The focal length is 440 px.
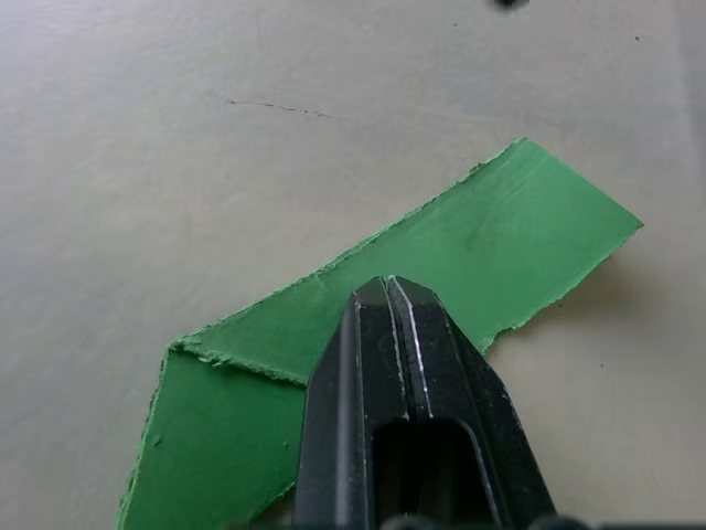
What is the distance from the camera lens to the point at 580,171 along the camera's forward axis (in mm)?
138

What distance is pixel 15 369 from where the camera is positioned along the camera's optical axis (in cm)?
9.0

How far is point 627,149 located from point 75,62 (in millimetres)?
181

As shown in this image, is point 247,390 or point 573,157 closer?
point 247,390

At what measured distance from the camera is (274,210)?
117mm

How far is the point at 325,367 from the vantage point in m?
0.07

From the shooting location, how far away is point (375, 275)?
4.14 inches

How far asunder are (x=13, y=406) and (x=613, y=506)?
0.13 m

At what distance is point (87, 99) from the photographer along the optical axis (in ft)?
0.42

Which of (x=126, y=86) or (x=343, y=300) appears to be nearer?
(x=343, y=300)

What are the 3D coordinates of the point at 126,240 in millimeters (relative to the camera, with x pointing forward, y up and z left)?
(107, 6, 57)

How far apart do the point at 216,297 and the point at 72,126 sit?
0.07 metres

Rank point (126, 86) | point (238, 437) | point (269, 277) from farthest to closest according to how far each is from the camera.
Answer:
point (126, 86) → point (269, 277) → point (238, 437)

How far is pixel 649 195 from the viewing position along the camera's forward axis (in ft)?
0.44

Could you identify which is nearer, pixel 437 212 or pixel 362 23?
pixel 437 212

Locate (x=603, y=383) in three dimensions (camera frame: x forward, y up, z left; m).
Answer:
(0.103, -0.029, -0.060)

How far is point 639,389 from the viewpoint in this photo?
4.08 inches

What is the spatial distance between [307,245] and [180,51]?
0.277 ft

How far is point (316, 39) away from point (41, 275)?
113mm

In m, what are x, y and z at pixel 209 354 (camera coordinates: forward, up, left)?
(0.088, -0.019, 0.030)

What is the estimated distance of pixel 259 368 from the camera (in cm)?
8.9

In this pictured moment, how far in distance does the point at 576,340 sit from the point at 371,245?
0.187ft

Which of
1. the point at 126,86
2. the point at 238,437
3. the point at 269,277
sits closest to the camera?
the point at 238,437
